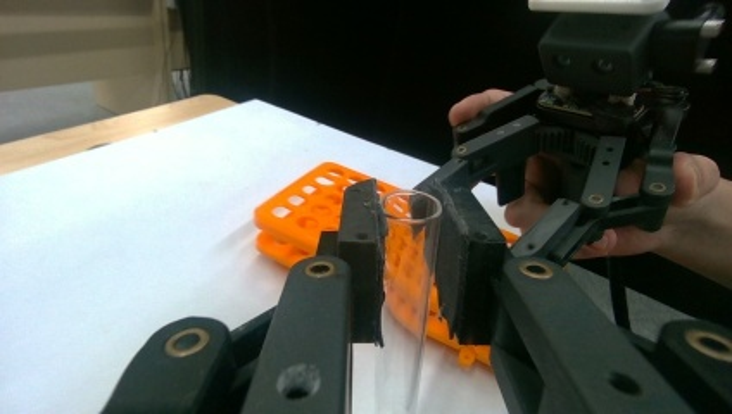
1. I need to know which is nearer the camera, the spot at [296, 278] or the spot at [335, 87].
The spot at [296, 278]
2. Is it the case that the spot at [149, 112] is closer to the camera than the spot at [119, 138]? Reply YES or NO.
NO
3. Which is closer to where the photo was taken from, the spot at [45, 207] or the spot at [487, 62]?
The spot at [45, 207]
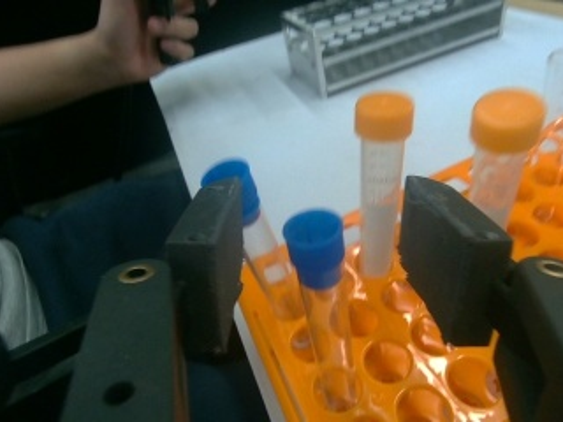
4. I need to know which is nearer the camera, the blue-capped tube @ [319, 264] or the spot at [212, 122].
The blue-capped tube @ [319, 264]
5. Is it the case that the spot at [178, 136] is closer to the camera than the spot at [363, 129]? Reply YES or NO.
NO
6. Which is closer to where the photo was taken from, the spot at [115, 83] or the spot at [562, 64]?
The spot at [562, 64]
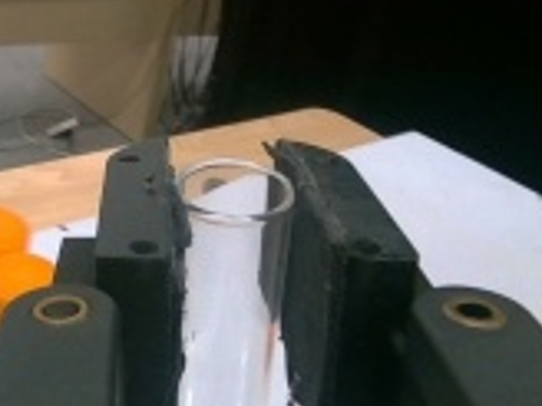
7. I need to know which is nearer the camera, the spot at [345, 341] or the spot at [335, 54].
The spot at [345, 341]
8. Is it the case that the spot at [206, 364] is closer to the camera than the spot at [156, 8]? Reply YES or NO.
YES
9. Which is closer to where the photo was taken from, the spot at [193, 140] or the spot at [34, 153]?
The spot at [193, 140]
